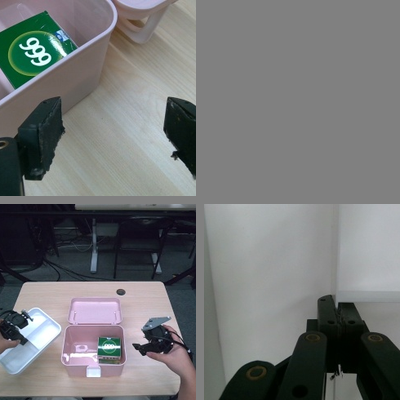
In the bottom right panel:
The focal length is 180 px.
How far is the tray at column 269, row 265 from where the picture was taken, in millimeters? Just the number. 173
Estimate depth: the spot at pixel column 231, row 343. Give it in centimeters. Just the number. 19.1
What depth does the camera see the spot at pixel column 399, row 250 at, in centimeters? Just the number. 15.7
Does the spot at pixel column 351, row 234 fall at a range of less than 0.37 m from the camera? yes
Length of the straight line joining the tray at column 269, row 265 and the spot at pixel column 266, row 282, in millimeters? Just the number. 17
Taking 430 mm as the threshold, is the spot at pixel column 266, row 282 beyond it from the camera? no
